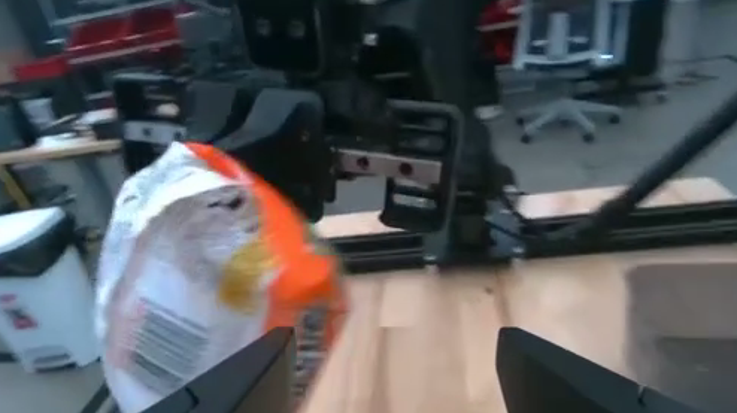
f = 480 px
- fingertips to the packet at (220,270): Left 4.7 cm; up 0.8 cm; forward 2.8 cm
